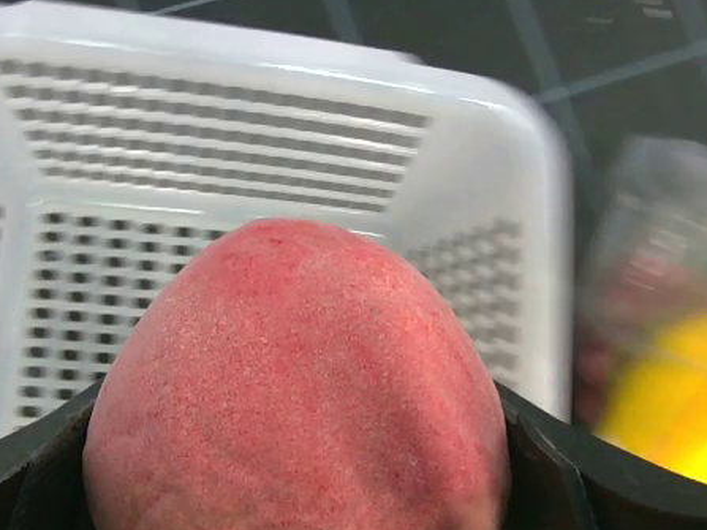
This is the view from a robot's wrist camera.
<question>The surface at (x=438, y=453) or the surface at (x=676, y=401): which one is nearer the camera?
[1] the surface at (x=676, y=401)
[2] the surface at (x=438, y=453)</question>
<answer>2</answer>
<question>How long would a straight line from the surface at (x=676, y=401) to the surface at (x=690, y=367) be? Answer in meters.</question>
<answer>0.018m.</answer>
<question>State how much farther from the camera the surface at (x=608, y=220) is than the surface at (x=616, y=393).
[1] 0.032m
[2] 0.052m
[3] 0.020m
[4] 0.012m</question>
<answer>2</answer>
